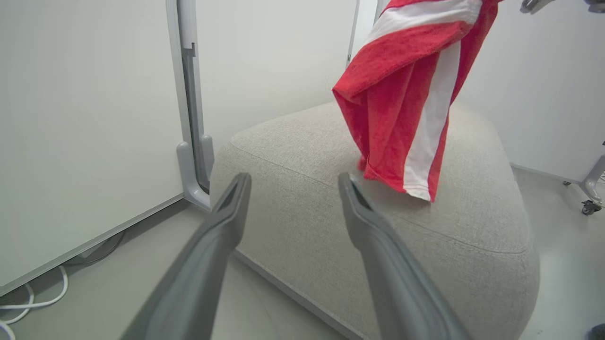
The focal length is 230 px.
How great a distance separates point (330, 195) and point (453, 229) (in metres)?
0.158

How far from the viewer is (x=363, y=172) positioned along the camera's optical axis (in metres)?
0.349

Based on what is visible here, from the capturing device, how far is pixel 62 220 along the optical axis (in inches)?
18.08

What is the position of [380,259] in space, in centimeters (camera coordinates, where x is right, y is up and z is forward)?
(2.1, -2.6, 6.2)

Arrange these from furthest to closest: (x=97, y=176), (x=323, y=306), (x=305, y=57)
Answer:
(x=305, y=57), (x=97, y=176), (x=323, y=306)

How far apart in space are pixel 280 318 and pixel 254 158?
0.351 meters

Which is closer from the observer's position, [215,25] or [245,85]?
[215,25]

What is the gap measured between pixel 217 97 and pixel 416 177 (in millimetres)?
628

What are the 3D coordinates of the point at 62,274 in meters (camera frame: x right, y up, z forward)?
(-0.562, -0.260, 0.506)

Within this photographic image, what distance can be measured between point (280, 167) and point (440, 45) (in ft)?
0.885

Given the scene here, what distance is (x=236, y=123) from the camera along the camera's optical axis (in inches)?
32.25

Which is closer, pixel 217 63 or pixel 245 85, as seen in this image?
pixel 217 63

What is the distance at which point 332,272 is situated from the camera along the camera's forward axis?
0.347 metres

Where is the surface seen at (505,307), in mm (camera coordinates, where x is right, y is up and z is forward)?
(228, -160, 242)

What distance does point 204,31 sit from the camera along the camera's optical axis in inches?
23.68

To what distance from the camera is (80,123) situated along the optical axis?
43.8cm

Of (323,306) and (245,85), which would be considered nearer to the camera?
(323,306)

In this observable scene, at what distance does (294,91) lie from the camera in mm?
1057

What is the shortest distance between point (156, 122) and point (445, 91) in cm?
61.9

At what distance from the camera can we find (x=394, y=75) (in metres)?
0.249

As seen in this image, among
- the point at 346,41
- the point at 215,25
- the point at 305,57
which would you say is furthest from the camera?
the point at 346,41

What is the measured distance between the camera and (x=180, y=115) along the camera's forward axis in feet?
2.059

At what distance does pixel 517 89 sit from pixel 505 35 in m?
0.256
